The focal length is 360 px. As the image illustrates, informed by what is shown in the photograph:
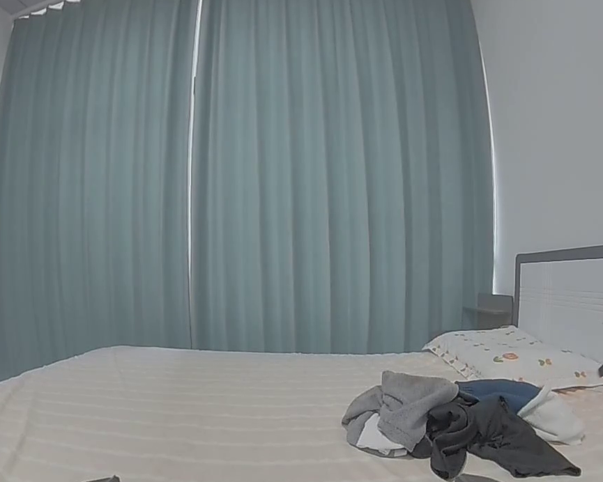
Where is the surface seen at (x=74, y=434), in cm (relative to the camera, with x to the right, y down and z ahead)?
(-49.9, 40.6, 62.4)

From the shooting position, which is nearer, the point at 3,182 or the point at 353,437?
the point at 353,437

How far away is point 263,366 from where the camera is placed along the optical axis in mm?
1321

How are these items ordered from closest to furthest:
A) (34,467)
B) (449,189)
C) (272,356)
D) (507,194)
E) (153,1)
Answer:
(34,467), (272,356), (507,194), (449,189), (153,1)

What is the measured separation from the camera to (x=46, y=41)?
2239mm

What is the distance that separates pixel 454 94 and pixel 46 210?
2.628m

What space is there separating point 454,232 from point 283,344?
113.0cm

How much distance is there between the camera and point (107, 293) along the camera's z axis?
2.006m

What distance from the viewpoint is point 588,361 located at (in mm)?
938

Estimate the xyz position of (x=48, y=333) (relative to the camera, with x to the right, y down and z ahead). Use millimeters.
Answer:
(-1680, 560, 2015)

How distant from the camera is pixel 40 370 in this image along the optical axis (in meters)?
1.084

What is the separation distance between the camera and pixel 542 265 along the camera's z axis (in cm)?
135.4

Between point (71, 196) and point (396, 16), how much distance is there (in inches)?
90.49

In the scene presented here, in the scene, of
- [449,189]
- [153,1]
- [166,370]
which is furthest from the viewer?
[153,1]

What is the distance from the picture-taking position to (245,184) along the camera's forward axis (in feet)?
6.603

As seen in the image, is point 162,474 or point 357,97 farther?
point 357,97

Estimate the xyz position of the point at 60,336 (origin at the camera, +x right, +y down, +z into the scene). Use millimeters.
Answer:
(-1569, 569, 2006)

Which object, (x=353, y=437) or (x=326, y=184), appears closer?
(x=353, y=437)

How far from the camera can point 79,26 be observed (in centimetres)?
222.7

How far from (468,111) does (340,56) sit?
2.597 feet

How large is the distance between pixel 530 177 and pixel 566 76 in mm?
484

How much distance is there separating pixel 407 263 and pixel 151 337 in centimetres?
152.1

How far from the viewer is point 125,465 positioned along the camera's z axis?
527 mm
